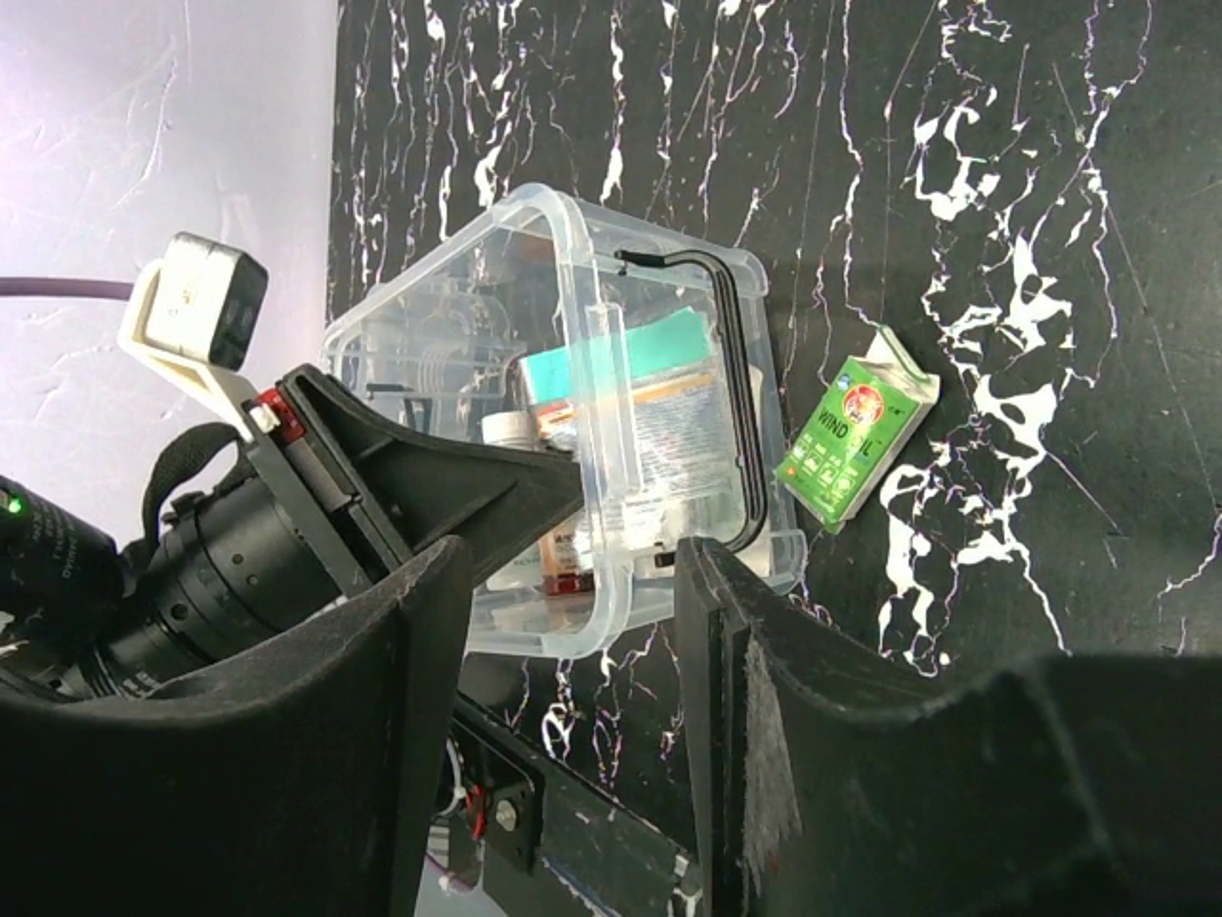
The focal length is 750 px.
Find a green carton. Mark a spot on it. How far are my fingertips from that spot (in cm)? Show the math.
Where the fingertips would meet: pixel (571, 550), depth ≈ 14.9 cm
Green carton: pixel (881, 396), depth ≈ 27.2 cm
Ahead = object depth - fingertip depth = 27.2 - 14.9 = 12.3 cm
Right of the fingertips ≈ 10.6 cm
Down from the fingertips ≈ -4.2 cm
Straight-line distance = sqrt(ahead^2 + right^2 + down^2) = sqrt(12.3^2 + 10.6^2 + (-4.2)^2) = 16.8 cm
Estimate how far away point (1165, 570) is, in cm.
23.0
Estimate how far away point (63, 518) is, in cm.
22.7
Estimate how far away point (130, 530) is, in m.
0.64
